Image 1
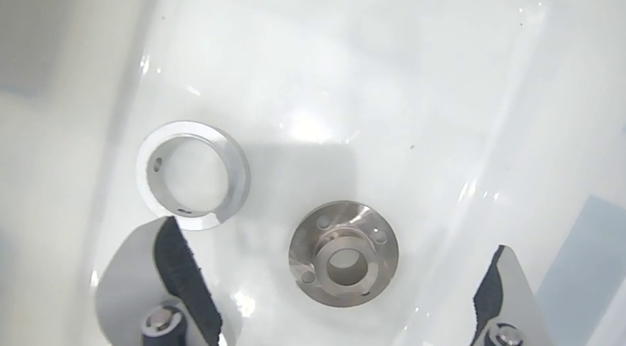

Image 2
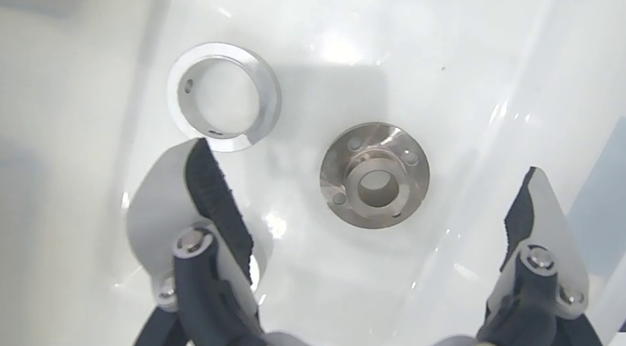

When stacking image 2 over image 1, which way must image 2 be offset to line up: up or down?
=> down
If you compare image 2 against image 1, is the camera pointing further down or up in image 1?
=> up
